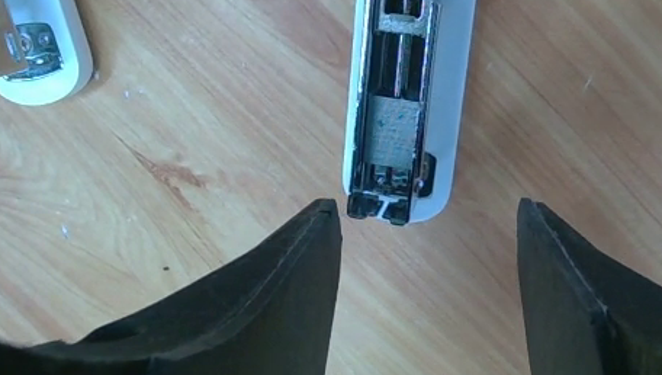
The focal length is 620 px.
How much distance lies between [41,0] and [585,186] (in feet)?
0.507

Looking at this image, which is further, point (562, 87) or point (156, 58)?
point (156, 58)

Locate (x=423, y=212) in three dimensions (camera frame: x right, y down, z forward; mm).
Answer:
(24, 6, 156)

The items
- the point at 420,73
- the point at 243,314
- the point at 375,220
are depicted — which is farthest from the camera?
the point at 375,220

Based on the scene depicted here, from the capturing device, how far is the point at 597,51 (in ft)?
0.488

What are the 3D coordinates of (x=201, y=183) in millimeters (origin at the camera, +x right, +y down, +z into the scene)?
(-38, -1, 194)

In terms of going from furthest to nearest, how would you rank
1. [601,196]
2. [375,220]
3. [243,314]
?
1. [375,220]
2. [601,196]
3. [243,314]

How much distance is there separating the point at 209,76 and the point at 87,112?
0.041 m

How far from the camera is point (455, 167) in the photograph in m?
0.170

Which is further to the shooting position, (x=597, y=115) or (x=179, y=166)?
(x=179, y=166)

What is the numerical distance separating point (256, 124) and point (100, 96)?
0.048 metres

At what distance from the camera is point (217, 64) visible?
0.179 meters

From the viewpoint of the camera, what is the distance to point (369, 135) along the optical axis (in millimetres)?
148

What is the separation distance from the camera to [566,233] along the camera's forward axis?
112 mm

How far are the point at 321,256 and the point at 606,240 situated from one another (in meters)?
0.087

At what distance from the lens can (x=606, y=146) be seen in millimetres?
156

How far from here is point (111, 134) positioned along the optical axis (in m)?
0.196

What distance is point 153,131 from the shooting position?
0.629 ft

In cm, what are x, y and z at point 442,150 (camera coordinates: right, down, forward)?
(2.8, -0.9, 15.4)

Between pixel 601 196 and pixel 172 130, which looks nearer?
pixel 601 196

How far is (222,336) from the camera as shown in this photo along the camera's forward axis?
0.246 ft

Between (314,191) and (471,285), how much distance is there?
53 mm

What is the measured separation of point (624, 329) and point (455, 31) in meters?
0.089
